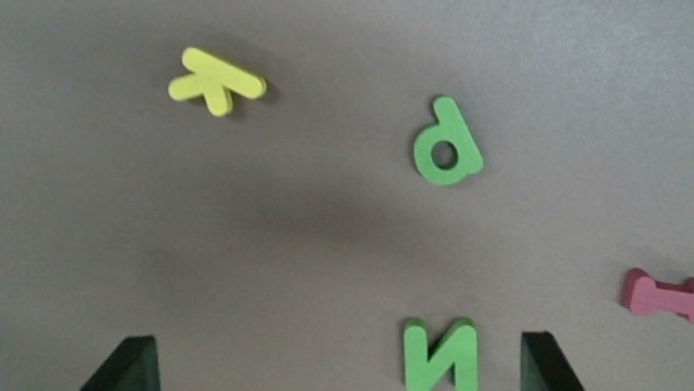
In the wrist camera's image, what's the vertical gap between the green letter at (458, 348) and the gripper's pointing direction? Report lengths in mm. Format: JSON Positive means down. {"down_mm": 41}
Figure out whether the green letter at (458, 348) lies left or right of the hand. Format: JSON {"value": "right"}
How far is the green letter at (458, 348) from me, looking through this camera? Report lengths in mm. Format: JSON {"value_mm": 246}
